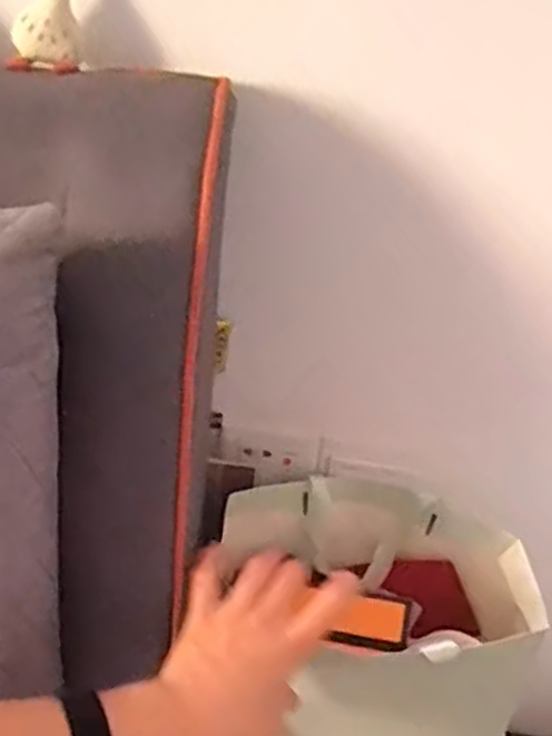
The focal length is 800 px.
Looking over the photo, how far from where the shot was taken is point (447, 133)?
64.7cm

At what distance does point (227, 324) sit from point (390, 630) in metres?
0.28

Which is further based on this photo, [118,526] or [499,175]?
[499,175]

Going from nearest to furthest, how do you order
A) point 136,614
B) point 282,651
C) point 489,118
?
point 282,651, point 136,614, point 489,118

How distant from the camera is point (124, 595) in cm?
54.8

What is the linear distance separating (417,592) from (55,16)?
49.8cm

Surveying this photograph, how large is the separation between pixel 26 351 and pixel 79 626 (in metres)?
0.21

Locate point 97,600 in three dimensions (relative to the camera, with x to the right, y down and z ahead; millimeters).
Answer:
(-127, 166, 547)

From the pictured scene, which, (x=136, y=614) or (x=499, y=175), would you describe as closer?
(x=136, y=614)

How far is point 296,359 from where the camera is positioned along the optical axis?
683 millimetres

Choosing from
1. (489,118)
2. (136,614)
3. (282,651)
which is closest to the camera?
(282,651)

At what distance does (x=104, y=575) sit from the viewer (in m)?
0.55

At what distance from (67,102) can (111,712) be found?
38.4cm

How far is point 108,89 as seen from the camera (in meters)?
0.55

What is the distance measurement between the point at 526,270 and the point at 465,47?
173 mm

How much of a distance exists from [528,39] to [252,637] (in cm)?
46.5

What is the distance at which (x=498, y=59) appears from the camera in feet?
2.07

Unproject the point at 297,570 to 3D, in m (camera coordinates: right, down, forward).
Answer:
(0.015, 0.143, 0.549)

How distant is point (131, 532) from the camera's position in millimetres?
550

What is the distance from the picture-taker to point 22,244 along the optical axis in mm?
436

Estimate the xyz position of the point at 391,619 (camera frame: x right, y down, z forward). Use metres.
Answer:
(0.093, 0.206, 0.637)

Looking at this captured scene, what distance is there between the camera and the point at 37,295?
448 mm

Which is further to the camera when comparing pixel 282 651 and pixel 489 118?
pixel 489 118
